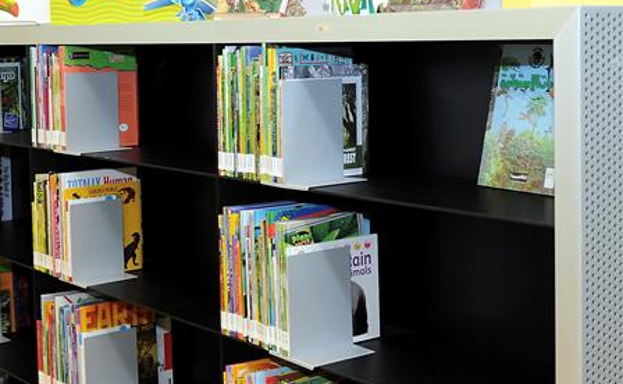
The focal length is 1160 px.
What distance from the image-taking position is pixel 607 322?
2.05 m

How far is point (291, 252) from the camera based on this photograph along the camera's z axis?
2.65 m

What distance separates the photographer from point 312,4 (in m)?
2.96

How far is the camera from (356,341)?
281cm

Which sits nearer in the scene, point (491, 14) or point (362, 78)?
point (491, 14)

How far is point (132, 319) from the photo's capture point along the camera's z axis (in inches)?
144

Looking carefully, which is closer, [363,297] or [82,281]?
[363,297]

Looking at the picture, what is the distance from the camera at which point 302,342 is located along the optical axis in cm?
270

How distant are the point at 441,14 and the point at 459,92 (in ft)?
1.90

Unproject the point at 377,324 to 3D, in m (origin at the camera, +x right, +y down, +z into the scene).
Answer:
(0.16, 0.33, 2.85)

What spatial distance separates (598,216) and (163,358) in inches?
80.1

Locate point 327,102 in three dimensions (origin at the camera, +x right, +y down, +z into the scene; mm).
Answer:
(38, -212, 2756)

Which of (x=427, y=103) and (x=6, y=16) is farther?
(x=6, y=16)

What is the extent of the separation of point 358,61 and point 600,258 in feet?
3.35

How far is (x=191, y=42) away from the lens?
3.01 meters

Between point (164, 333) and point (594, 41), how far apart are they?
82.8 inches

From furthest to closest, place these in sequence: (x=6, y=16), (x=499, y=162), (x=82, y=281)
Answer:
(x=6, y=16)
(x=82, y=281)
(x=499, y=162)

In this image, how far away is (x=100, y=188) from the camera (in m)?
3.64

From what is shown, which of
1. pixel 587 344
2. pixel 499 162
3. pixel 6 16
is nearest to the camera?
pixel 587 344

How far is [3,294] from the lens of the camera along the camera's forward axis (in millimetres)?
4569

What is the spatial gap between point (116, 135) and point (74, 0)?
482 mm

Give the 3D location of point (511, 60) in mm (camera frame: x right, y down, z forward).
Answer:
(440, -290, 2564)

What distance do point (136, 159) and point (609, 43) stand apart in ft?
5.63
